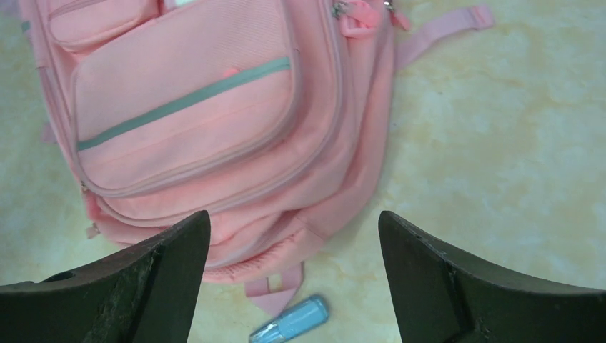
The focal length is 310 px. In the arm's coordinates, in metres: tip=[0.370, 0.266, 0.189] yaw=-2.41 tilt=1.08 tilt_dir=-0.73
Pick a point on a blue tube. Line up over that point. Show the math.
Blue tube: at (289, 321)
Spot straight below the gripper: (323, 224)
Gap right in the image ≈ -0.038 m
Gap up in the image ≈ -0.091 m
Image right, in the arm's axes = (cos(yaw), sin(yaw)) = (cos(-2.41), sin(-2.41)) = (-0.744, -0.668)
Image up, in the arm's axes = (-sin(yaw), cos(yaw)) = (0.668, -0.744)
Move = gap right × image right + gap up × image up = -0.038 × (-0.744, -0.668) + (-0.091) × (0.668, -0.744) = (-0.033, 0.093) m
Target = tip + move = (0.370, 0.266) + (-0.033, 0.093) = (0.337, 0.359) m
Distance to move = √((-0.033)² + 0.093²) = 0.099 m
Lined up to begin with (within 0.02 m)? 0.099 ≥ 0.02, so no
